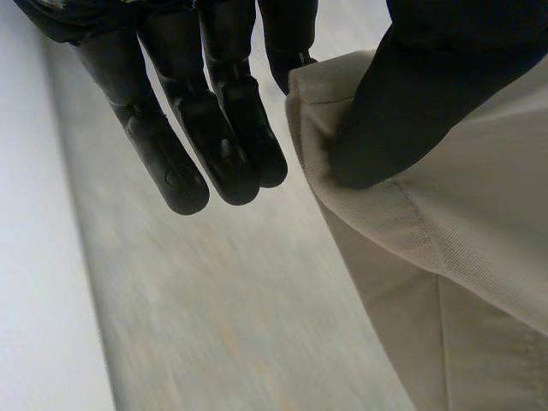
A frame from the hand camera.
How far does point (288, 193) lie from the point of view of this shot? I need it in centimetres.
67.9cm
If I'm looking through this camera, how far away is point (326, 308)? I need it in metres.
0.574m
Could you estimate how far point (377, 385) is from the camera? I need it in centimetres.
51.5cm
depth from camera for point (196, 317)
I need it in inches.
23.8in
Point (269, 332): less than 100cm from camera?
yes
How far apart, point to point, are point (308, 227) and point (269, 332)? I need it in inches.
8.0in
